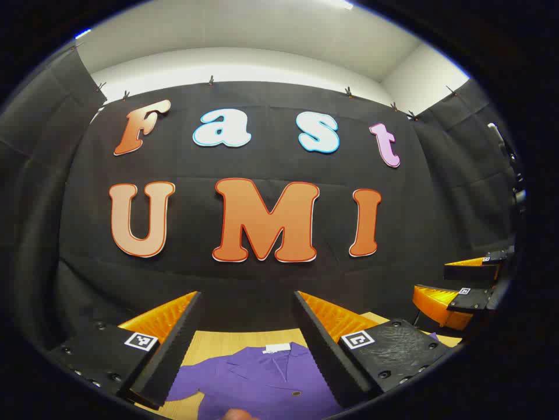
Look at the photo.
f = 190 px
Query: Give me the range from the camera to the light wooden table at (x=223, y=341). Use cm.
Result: It's 54.8 cm away.
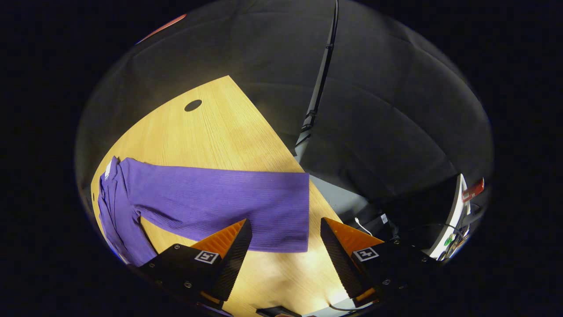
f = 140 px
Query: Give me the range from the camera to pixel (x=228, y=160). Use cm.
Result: It's 22.2 cm away.
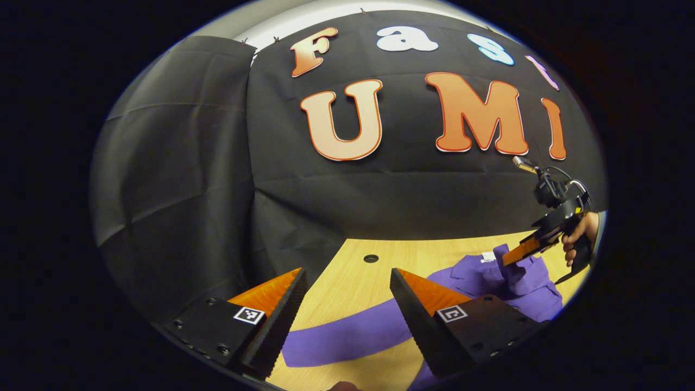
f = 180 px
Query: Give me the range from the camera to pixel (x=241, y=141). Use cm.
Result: It's 69.5 cm away.
